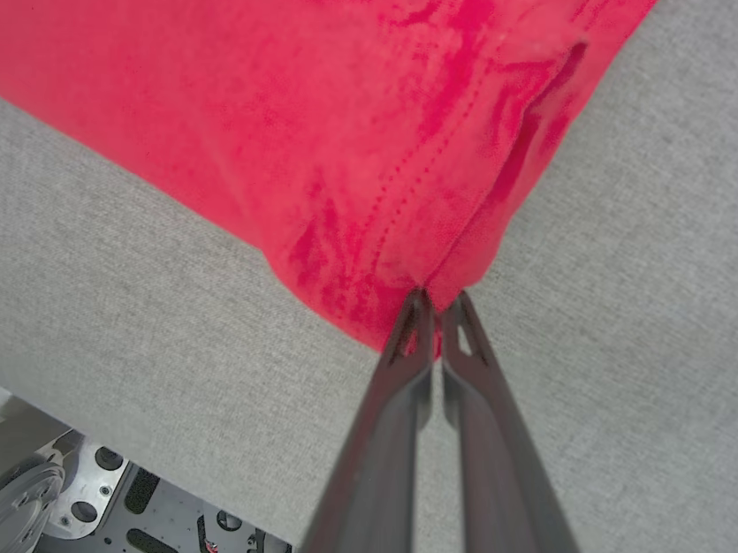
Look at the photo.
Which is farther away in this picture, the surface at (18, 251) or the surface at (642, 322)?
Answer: the surface at (18, 251)
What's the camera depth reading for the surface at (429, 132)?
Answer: 5.2 in
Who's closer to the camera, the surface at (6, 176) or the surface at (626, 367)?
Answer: the surface at (626, 367)
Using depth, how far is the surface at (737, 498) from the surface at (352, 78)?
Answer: 8.6 in
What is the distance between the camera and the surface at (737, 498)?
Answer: 6.1 in
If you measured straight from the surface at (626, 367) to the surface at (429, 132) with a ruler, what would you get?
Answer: 4.4 in
